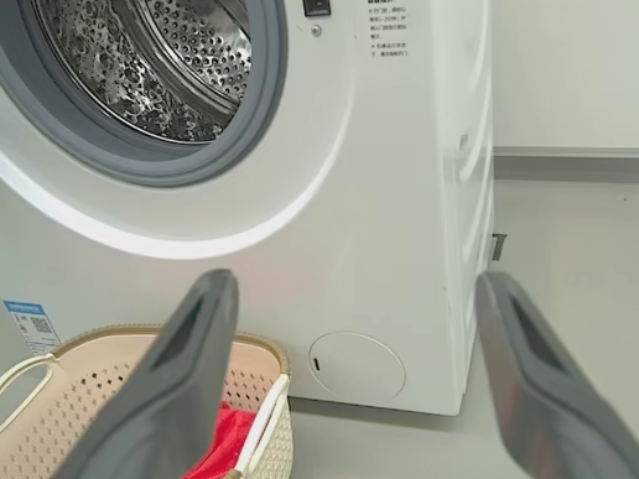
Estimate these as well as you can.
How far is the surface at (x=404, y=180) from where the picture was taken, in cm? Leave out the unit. 52.8
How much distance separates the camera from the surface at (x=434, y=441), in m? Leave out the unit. 0.677
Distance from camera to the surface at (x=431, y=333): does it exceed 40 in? no
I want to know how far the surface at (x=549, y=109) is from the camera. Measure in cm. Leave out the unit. 108.1
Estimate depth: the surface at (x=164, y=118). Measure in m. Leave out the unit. 0.710
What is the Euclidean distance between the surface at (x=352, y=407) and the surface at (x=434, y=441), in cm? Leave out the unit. 11.1
